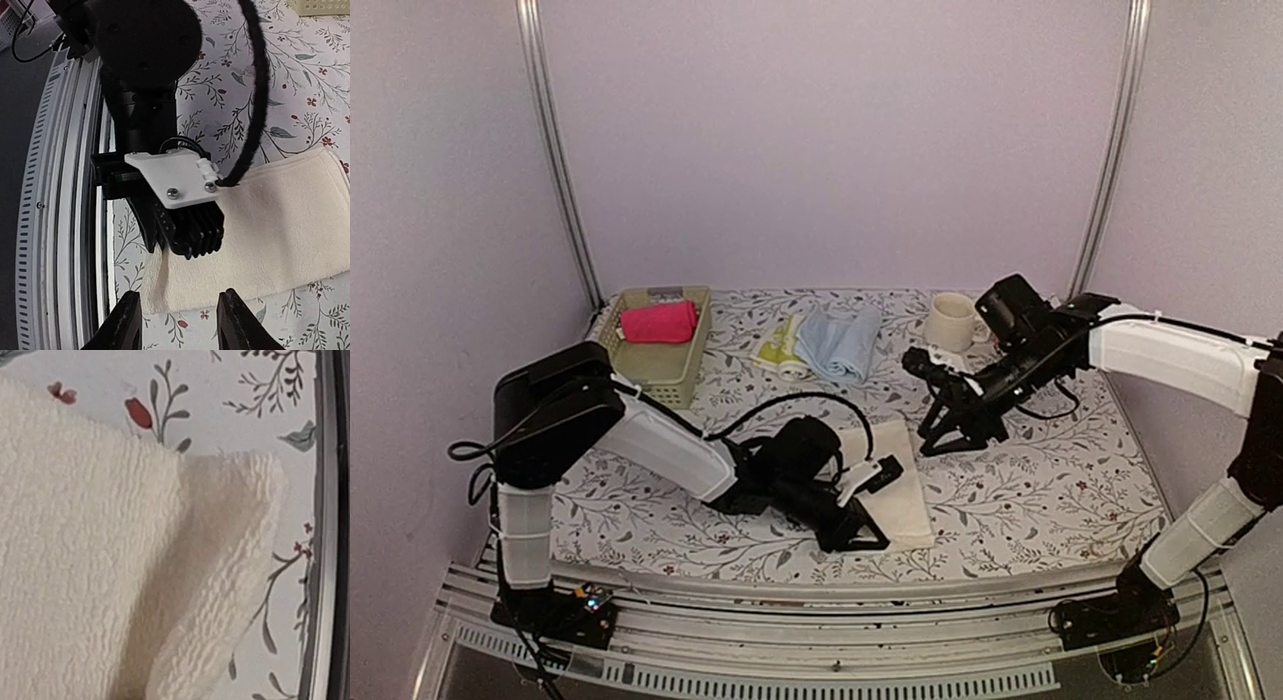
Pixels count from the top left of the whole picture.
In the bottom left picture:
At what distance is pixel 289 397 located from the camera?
18.0 centimetres

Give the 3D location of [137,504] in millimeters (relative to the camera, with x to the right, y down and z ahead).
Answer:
(-10, -5, 118)

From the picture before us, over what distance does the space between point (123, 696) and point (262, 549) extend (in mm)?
54

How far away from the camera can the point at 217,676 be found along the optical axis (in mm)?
109

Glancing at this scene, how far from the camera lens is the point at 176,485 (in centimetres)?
12.6

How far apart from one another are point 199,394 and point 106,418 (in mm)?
40

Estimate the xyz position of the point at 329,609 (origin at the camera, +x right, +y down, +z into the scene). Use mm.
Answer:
(56, 31, 157)

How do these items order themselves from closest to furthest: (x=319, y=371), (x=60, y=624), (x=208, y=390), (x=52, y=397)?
(x=60, y=624), (x=52, y=397), (x=208, y=390), (x=319, y=371)

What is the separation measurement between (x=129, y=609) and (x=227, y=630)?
2.5 cm

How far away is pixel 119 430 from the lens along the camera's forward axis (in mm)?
123

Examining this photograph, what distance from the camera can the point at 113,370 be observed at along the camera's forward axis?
13.2 centimetres

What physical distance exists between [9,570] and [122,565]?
1.11 inches

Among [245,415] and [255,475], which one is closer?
[255,475]

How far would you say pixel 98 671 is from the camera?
0.322 ft

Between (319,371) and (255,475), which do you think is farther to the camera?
(319,371)

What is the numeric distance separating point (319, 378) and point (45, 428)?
0.471 feet

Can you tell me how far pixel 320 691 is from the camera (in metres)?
0.142

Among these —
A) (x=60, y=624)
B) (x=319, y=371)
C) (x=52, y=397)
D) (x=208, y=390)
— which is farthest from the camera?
(x=319, y=371)

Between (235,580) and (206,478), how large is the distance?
0.032 meters

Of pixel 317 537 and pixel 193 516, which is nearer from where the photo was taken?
pixel 193 516

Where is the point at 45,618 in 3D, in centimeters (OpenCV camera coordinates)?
(-2.8, 2.1, 9.5)

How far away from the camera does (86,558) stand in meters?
0.105

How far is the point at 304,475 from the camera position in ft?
0.555
